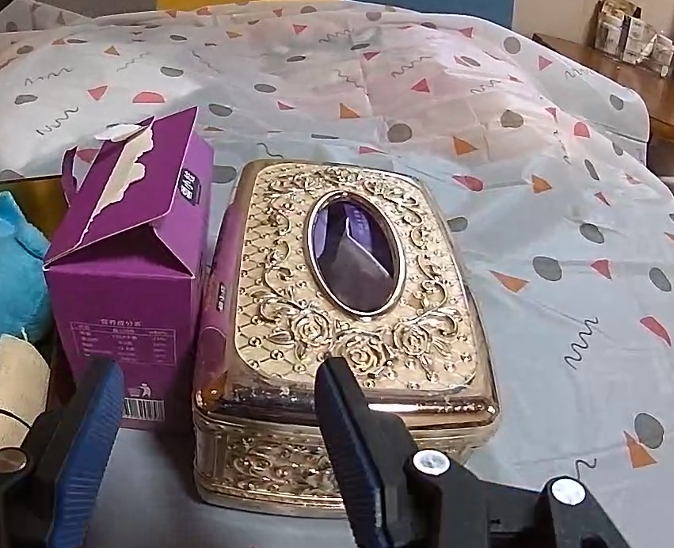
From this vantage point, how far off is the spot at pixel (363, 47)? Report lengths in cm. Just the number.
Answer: 71.1
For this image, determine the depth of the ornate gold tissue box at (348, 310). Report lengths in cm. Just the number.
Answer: 19.2
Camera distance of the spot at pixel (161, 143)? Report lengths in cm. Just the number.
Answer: 19.9
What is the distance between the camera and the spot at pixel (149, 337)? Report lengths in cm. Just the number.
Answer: 19.1
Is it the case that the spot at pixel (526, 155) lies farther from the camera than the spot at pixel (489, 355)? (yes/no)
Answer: yes
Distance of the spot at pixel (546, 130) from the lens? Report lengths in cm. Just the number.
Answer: 53.2
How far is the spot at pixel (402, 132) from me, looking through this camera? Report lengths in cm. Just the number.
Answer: 57.3
